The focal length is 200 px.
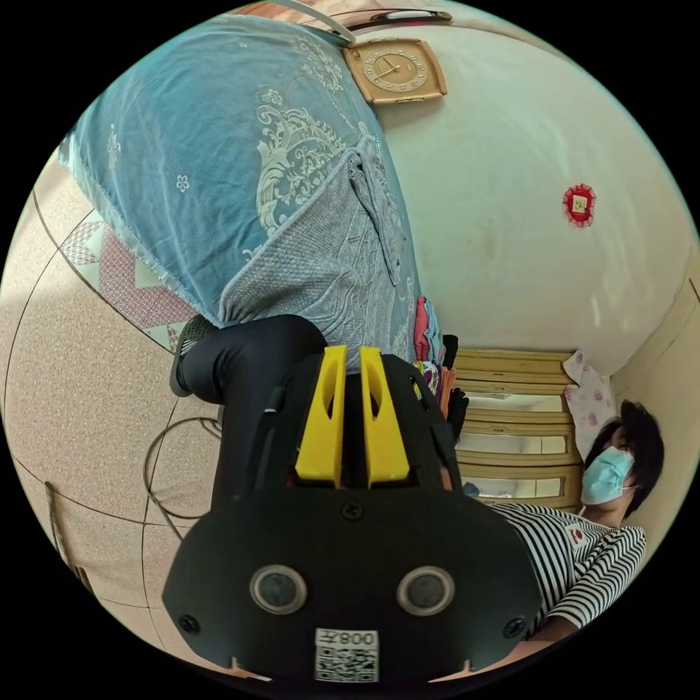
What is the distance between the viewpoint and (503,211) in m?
0.804

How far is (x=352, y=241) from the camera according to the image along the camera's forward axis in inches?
16.63

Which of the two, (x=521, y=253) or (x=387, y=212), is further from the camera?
(x=521, y=253)

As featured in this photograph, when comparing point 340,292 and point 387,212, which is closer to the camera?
point 340,292

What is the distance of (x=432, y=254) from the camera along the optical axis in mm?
1247

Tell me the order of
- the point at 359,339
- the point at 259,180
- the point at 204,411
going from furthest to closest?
the point at 204,411 > the point at 359,339 > the point at 259,180

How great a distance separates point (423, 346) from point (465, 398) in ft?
1.723

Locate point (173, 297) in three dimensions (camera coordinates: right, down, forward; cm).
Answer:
(-58.9, -18.9, 49.9)

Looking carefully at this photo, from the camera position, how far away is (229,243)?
0.756ft

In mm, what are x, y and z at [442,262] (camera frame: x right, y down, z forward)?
(634, -649, 1276)

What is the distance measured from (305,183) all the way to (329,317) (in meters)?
0.251

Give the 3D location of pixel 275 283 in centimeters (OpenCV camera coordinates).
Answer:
(-11.4, -10.5, 27.6)

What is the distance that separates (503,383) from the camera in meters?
1.630

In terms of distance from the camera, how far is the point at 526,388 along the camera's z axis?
4.947ft

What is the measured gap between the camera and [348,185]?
14.64 inches

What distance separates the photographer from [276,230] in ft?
0.792

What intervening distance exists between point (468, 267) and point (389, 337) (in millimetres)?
1000

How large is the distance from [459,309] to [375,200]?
4.549 feet

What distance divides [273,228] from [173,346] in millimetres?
586

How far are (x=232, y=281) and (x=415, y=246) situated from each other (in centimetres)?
130.1

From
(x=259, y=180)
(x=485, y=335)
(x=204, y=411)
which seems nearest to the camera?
(x=259, y=180)

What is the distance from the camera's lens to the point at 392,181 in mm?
748
